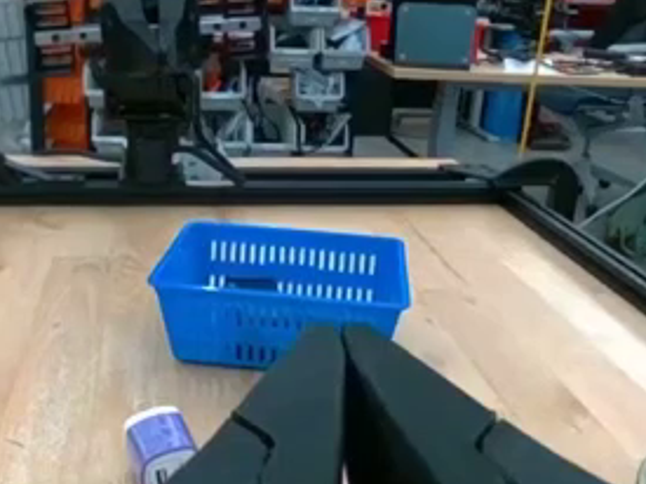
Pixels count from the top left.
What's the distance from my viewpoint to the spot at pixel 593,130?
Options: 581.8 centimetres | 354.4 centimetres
354.4 centimetres
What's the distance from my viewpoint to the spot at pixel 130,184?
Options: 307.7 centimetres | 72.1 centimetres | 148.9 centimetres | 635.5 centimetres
72.1 centimetres
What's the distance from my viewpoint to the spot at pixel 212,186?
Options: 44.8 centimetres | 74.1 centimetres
74.1 centimetres
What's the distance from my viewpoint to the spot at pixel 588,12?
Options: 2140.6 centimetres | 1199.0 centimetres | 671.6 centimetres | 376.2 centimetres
376.2 centimetres
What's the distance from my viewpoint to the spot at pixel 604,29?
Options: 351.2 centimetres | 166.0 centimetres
351.2 centimetres
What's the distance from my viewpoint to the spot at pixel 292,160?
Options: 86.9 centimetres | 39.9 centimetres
86.9 centimetres
